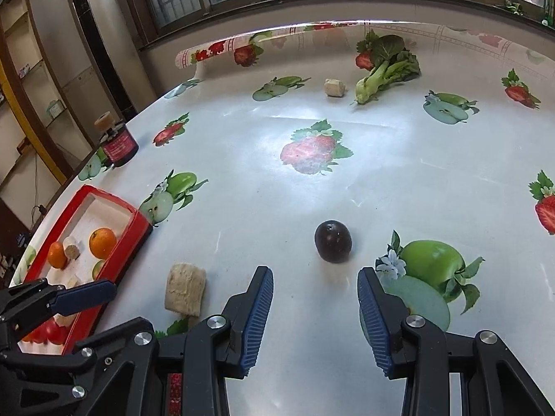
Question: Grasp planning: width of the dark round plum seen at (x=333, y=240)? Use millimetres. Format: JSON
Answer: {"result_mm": 24}

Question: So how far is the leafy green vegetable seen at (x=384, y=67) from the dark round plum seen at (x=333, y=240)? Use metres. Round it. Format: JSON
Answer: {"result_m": 0.28}

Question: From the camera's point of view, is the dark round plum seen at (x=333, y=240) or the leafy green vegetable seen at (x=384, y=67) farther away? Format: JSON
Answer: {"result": "leafy green vegetable"}

